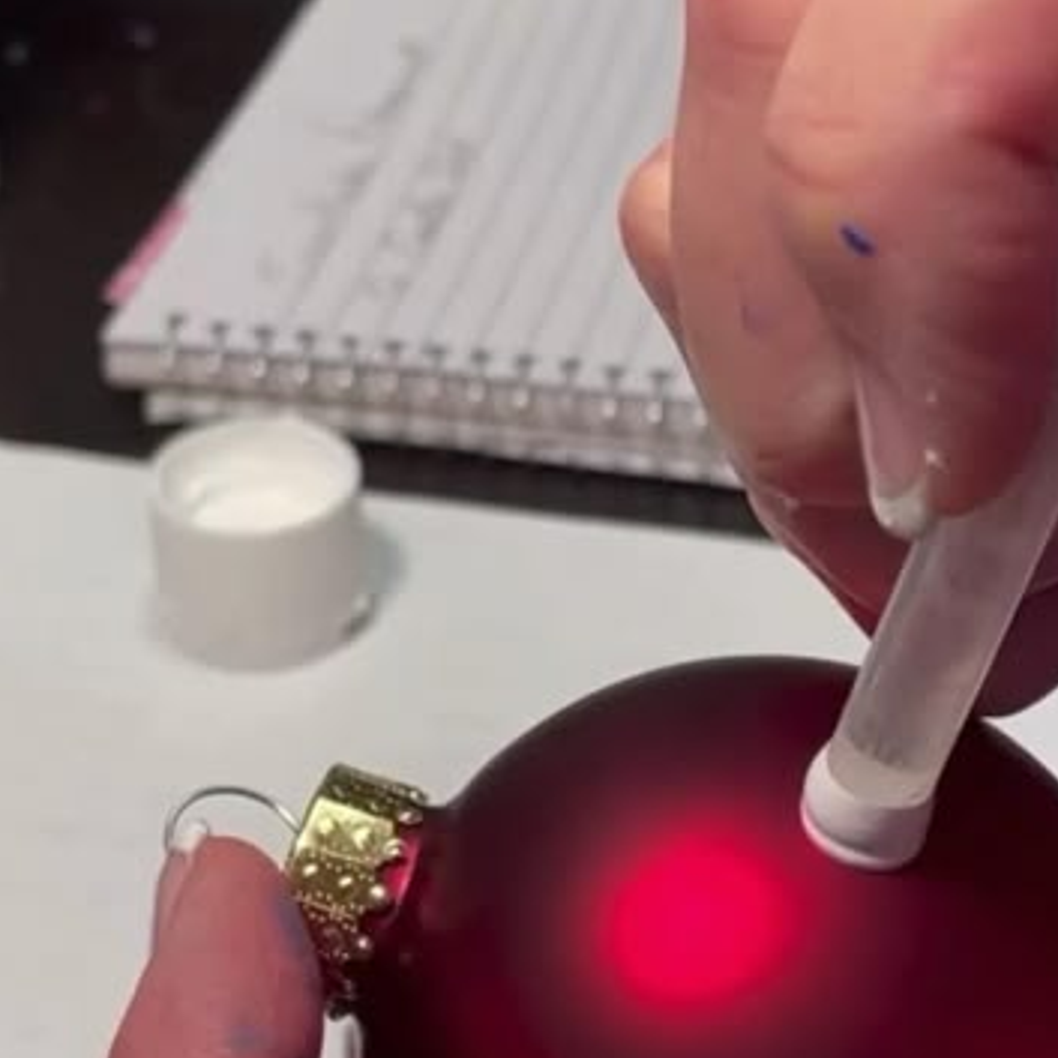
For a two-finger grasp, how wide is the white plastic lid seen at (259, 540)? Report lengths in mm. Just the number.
26

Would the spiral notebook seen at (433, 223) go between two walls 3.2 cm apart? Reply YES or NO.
NO

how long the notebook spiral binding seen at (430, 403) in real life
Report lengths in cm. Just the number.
6.7

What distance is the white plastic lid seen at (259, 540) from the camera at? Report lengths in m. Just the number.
0.442

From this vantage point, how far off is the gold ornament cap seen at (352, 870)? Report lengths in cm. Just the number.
34.6

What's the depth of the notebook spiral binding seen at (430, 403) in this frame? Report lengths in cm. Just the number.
47.8

